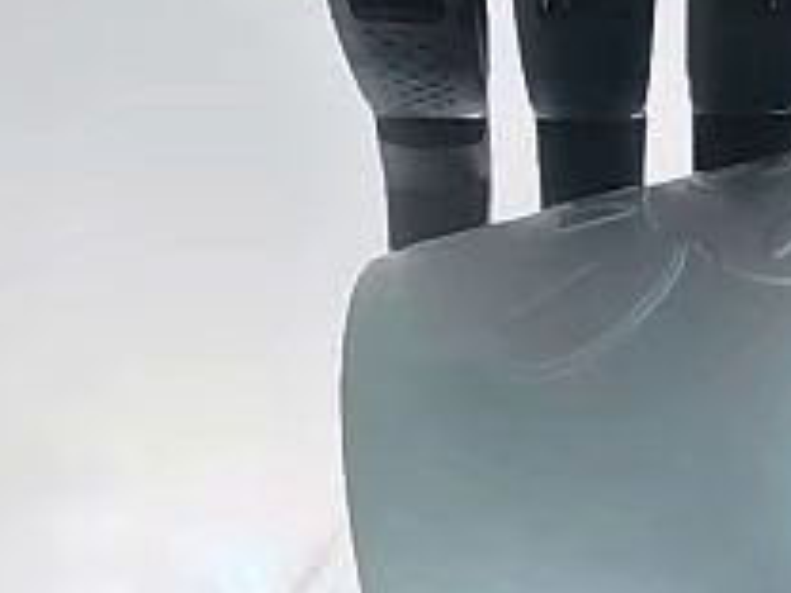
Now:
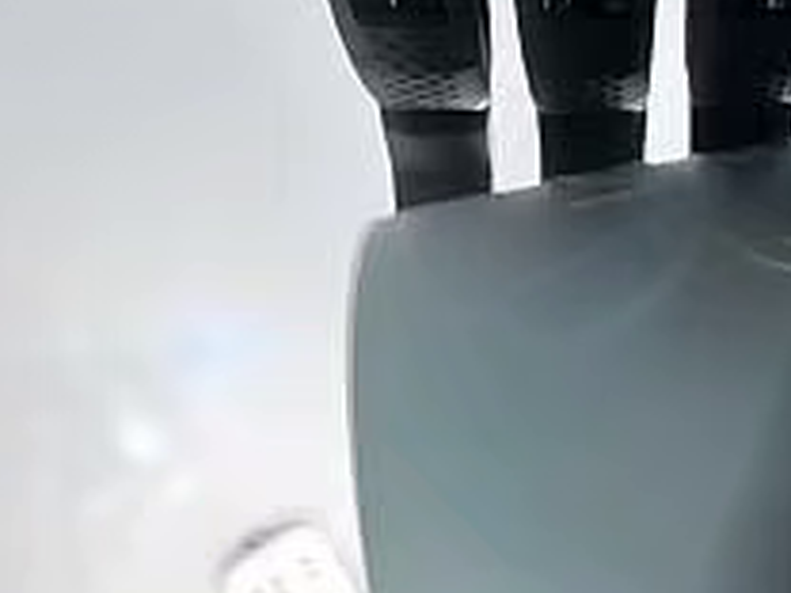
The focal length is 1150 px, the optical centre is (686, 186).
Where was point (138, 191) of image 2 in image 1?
[108, 279]
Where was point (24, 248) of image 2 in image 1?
out of view
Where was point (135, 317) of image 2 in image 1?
[62, 405]
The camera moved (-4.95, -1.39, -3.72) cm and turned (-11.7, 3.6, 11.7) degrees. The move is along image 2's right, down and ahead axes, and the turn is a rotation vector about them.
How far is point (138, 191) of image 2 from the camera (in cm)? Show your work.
Match in image 1: (108, 279)
Lens distortion: small
Without the rotation = (108, 279) rotated by (11.7, -3.6, -11.7) degrees = (27, 171)
Disparity in x = 27 - 138 = -111 px
Pixels from centre = 27 - 686 = -659 px
Depth = (focal length * move right - pixels from centre * move ahead) / disparity = (1150 * (-4.95) - (-659) * (-3.72)) / (-111) = (-5692.5 - 2451.48) / (-111) = -8143.98 / (-111) = 73.4 cm
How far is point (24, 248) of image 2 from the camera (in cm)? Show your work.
Match in image 1: out of view, so can't triangulate
Estimated depth ~ 69.5 cm
